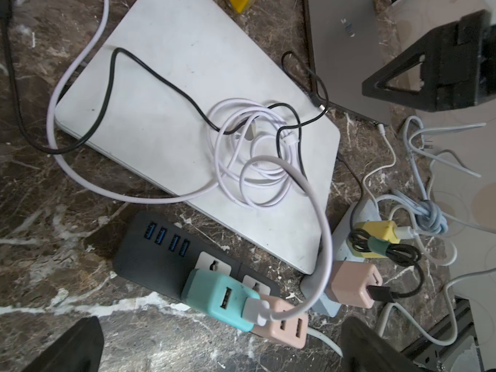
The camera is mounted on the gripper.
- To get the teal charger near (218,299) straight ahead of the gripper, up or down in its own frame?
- Down.
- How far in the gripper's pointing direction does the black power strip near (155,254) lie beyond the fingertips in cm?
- 8.5 cm.
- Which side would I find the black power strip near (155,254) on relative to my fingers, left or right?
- Left.
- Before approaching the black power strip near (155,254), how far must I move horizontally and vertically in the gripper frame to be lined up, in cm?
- Left 4.8 cm, down 3.7 cm.
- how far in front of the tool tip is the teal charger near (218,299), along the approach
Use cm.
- 5.0 cm.
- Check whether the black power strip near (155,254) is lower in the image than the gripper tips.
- No.
